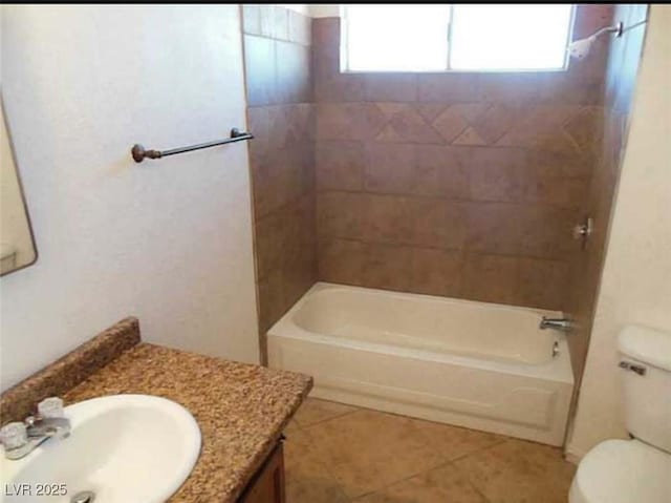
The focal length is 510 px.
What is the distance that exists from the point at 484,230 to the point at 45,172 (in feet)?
7.02

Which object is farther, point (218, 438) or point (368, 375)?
point (368, 375)

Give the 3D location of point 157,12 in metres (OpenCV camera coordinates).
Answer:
(-0.52, -0.70, 1.51)

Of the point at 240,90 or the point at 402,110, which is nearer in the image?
the point at 240,90

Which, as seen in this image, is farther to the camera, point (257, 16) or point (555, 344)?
point (555, 344)

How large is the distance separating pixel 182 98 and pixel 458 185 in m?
1.55

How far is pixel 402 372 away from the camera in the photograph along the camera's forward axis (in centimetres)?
240

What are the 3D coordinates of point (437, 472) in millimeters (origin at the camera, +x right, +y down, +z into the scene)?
(423, 912, 2131)

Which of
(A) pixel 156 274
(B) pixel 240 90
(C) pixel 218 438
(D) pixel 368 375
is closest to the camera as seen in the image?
(C) pixel 218 438

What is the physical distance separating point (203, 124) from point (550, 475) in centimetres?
194

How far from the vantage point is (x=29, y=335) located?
121 centimetres

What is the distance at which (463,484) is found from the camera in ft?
6.79

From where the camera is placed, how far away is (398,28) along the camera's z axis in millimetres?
2695

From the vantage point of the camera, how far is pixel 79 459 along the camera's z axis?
1154mm

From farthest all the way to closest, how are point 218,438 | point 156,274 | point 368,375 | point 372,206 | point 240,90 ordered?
point 372,206 > point 368,375 > point 240,90 > point 156,274 > point 218,438

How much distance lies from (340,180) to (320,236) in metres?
0.37

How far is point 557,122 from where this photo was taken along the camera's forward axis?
246 cm

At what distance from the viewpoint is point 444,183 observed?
2729 millimetres

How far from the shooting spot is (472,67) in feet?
8.54

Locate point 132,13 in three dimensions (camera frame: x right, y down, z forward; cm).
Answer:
(-56, -65, 141)

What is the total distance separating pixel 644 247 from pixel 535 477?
1.02 metres

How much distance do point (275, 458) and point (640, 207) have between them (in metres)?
1.43

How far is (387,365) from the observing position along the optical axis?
2.42 m
